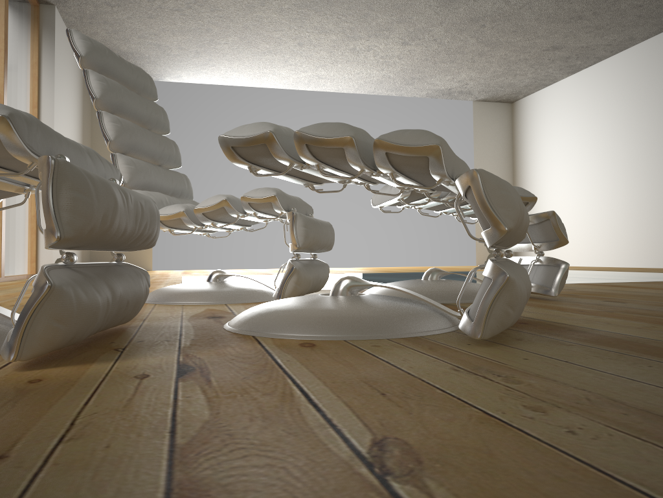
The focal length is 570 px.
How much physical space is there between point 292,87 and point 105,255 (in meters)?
3.27

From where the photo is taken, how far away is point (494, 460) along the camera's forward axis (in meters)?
0.43

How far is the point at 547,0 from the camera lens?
5194 mm

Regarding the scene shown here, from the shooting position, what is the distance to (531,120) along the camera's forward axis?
27.0 feet

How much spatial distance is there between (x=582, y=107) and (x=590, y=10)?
1.97 meters

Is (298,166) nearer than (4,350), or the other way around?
(4,350)

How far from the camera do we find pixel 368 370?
0.78m

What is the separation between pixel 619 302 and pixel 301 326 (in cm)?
121

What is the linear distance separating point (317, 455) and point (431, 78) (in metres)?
7.43

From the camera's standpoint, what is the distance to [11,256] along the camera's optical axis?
4.40 m

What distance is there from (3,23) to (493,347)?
14.7 ft

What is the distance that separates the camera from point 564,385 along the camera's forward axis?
2.21ft

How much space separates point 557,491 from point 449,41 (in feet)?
20.6

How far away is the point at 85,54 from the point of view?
2.02m

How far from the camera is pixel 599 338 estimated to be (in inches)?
41.1

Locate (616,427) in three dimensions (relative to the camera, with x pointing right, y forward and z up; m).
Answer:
(0.25, 0.51, -0.17)

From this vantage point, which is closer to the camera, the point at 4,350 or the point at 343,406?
the point at 343,406

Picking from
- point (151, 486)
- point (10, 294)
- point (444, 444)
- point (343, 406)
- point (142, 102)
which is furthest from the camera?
point (10, 294)

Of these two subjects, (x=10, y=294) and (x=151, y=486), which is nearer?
(x=151, y=486)

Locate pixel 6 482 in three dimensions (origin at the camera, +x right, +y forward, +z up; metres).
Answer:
(-0.23, 0.40, -0.17)

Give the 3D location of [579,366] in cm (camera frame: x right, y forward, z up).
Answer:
(34, 79, -18)

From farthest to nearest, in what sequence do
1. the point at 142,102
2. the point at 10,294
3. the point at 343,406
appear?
the point at 10,294
the point at 142,102
the point at 343,406

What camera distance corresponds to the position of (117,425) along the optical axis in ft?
1.74
